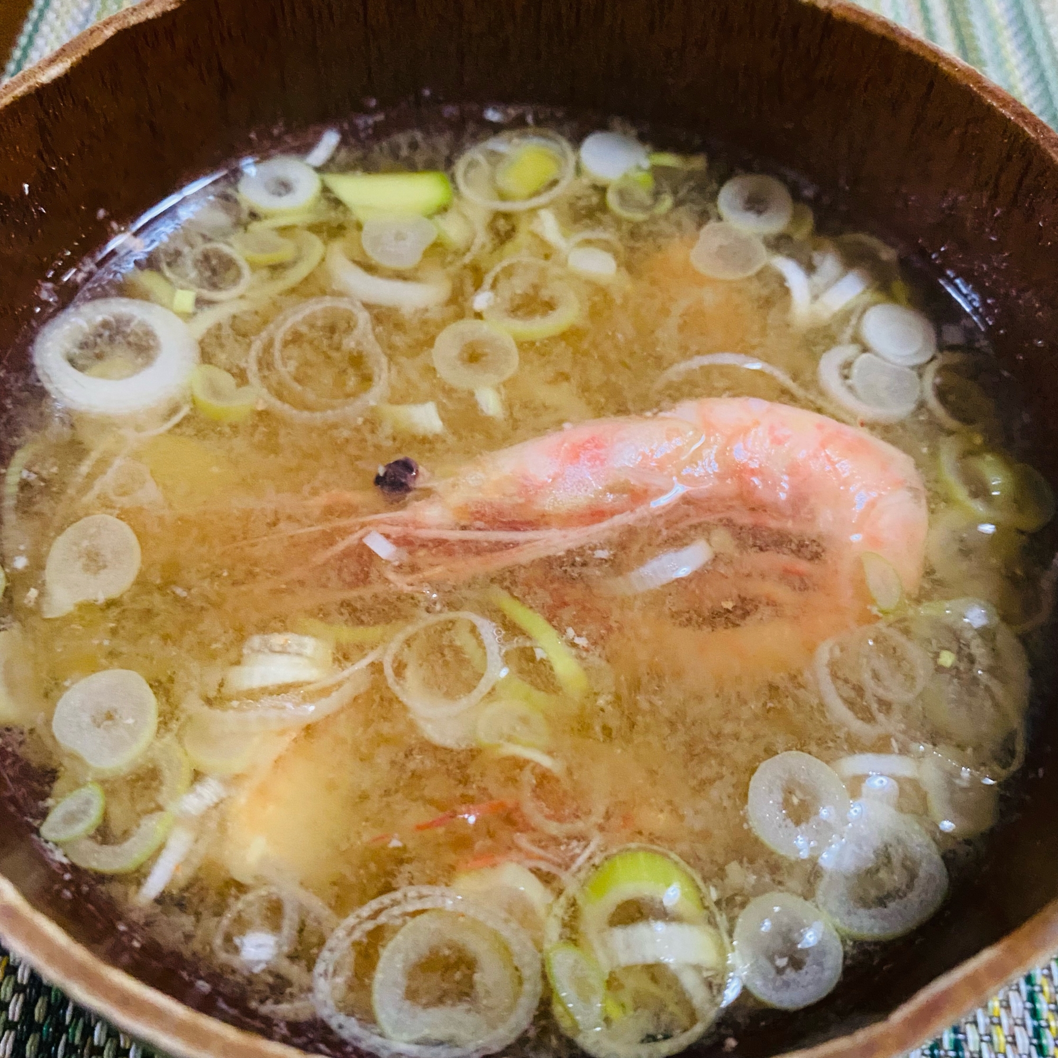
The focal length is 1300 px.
Q: How big is the white scallion slice at column 115, row 356 along its longest side? (in centimeters)
A: approximately 1.7 cm
Q: What's the length of the vector from the white scallion slice at column 115, row 356 to the pink shrimp at column 682, row 474? (in centimeters)
A: approximately 6.0 cm
